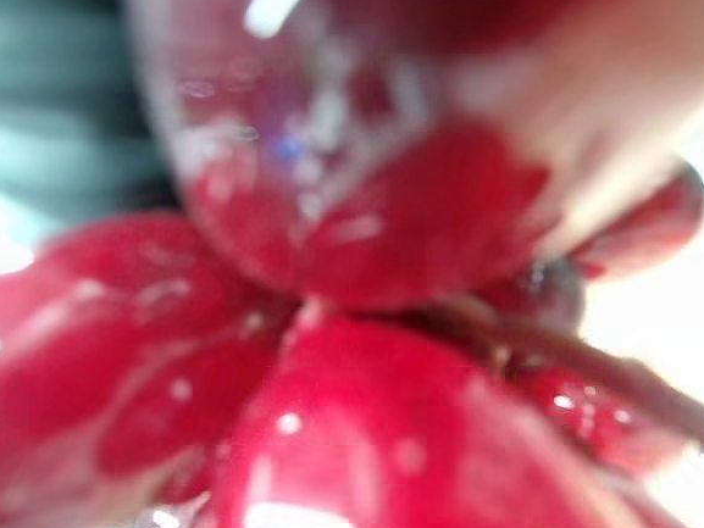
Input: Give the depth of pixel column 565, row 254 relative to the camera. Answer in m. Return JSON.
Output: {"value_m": 0.075}
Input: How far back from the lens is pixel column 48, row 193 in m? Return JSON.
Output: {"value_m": 0.062}
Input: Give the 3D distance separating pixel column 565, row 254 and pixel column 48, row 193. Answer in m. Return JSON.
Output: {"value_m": 0.092}
